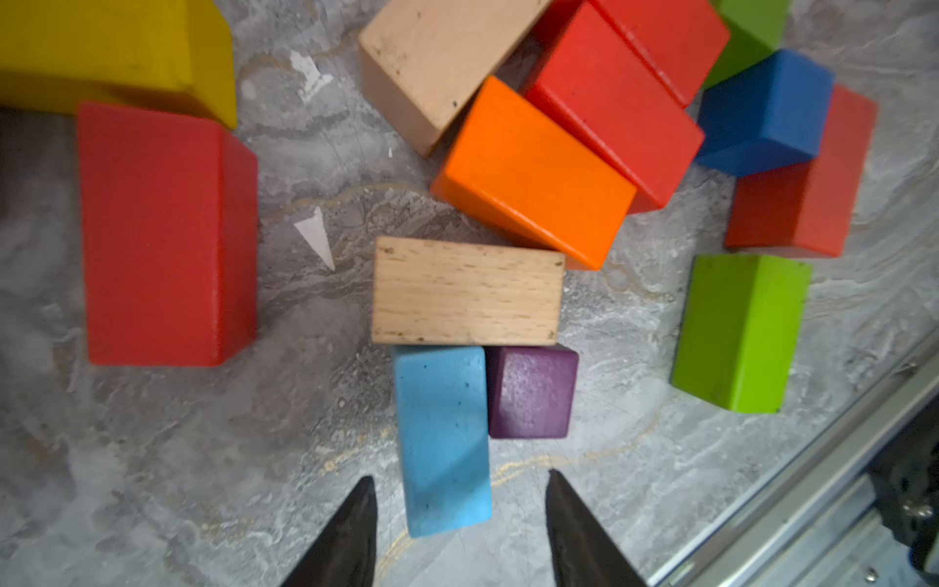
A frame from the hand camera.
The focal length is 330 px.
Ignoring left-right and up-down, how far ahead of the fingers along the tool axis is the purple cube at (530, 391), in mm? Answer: 21 mm
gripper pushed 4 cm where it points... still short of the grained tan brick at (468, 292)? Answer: no
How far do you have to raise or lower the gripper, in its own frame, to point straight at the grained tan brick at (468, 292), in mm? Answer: up: 46 mm
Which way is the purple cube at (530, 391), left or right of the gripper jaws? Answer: right
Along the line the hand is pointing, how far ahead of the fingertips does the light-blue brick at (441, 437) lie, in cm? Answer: 1.0 cm
